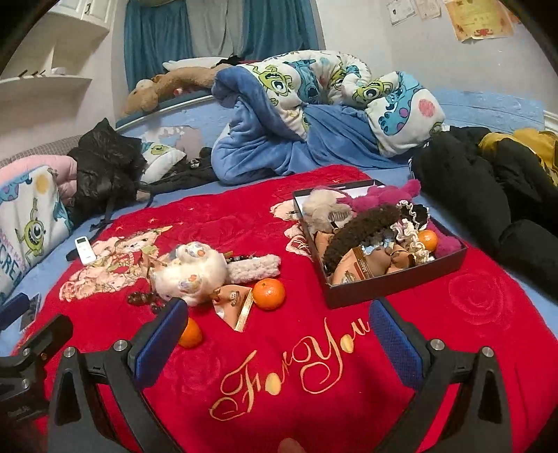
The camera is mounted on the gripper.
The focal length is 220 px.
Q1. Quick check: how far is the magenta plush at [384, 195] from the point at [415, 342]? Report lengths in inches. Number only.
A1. 12.1

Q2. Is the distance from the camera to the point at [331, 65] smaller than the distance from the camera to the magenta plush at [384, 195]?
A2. No

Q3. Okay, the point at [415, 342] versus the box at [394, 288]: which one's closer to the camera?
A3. point at [415, 342]

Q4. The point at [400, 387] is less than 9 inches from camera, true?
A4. Yes

